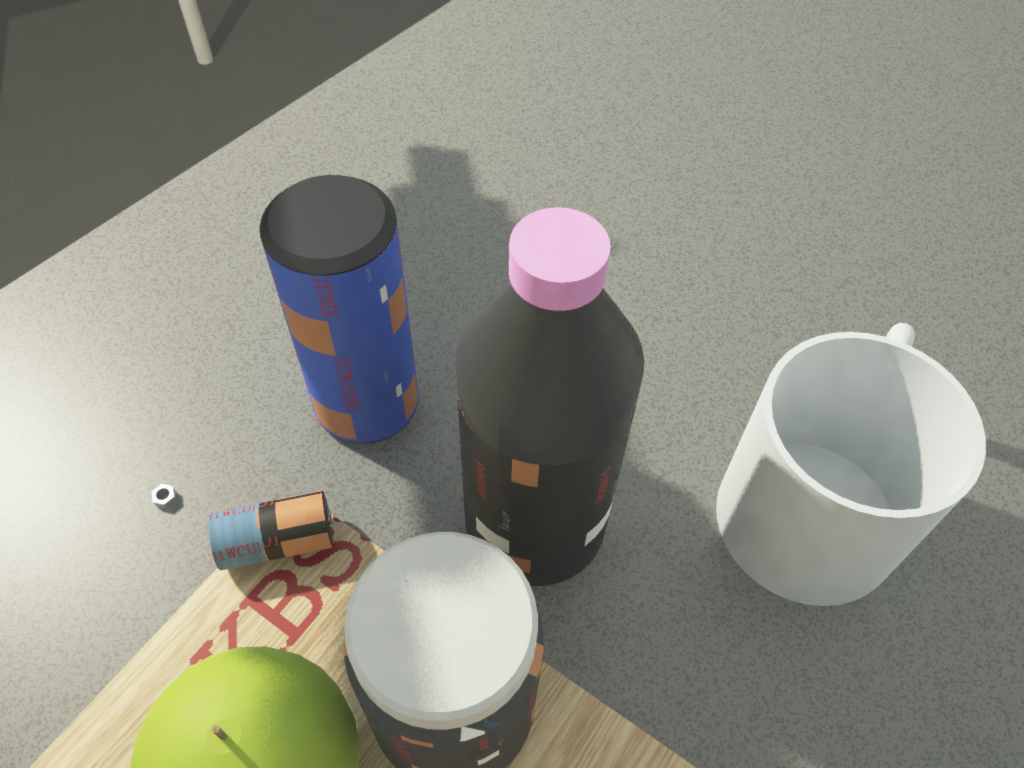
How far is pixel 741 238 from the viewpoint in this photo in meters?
0.527

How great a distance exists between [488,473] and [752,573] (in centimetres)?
14.8

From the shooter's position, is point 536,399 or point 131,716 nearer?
point 536,399

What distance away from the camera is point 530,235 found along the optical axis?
0.269m

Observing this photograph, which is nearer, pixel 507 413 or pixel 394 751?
pixel 507 413

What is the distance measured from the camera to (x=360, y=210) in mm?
349

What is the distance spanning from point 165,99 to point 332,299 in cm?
144.6

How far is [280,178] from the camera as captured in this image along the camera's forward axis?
1.798 ft

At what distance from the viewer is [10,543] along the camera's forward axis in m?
0.412

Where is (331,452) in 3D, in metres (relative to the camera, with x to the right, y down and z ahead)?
(-0.089, 0.034, 0.442)

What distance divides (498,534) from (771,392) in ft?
0.408

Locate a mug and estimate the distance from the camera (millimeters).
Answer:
(859, 450), 430 millimeters

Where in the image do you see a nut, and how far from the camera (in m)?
(161, 491), 0.425 m

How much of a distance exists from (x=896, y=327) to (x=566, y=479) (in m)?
0.177

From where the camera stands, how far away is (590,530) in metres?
0.373

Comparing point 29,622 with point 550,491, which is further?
point 29,622

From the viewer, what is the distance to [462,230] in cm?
52.7

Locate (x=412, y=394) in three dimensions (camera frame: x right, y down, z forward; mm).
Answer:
(-48, 5, 437)

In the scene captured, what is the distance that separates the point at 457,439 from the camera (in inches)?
17.61
